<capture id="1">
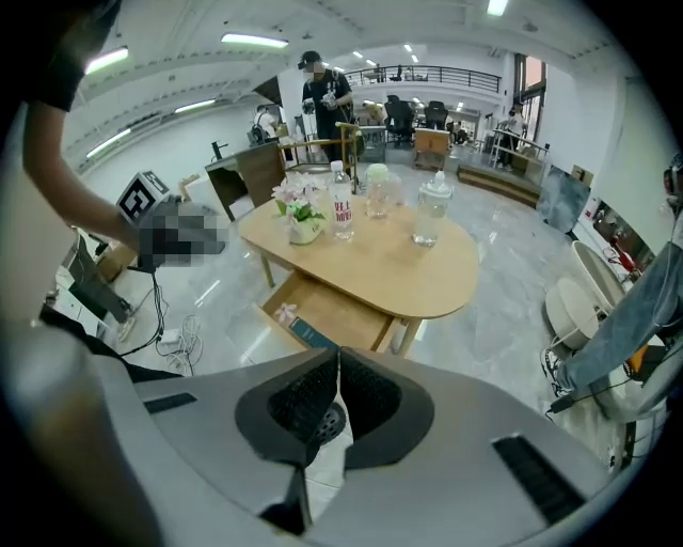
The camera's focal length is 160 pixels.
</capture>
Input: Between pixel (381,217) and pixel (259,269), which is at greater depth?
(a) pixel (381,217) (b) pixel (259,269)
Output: b
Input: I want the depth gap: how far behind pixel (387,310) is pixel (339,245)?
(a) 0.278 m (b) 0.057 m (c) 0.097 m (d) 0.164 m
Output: d
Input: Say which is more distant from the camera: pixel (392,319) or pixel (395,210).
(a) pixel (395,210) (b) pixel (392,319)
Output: a
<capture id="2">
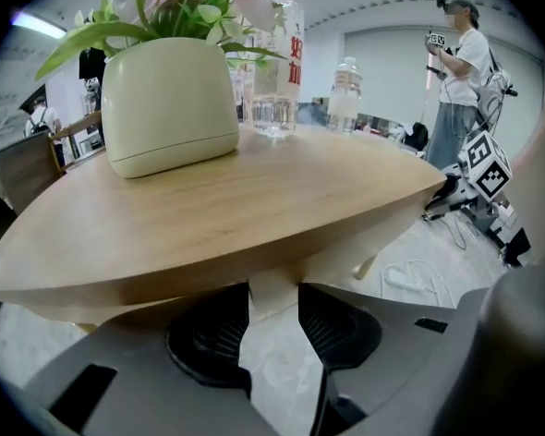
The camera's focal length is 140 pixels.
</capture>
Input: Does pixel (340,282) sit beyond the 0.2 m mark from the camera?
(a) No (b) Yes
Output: b
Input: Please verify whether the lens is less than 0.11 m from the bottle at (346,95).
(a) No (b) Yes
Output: a
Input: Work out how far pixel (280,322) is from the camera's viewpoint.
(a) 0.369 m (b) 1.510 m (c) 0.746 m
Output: a
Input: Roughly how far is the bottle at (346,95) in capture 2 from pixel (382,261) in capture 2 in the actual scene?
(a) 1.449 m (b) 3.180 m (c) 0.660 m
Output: c
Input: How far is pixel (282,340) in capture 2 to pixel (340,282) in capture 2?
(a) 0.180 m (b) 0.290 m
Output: b
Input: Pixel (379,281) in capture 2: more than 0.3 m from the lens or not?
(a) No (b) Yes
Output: b
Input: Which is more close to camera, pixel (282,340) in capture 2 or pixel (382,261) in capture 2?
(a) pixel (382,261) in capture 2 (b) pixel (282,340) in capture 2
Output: b
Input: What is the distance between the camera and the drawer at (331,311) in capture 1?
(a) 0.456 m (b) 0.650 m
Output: a
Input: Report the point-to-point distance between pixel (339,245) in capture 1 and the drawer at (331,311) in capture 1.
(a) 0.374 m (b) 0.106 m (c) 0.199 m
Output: c
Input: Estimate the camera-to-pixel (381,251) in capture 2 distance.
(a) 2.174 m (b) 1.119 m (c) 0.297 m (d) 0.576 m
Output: d
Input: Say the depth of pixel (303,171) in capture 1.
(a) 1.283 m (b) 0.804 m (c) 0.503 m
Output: a
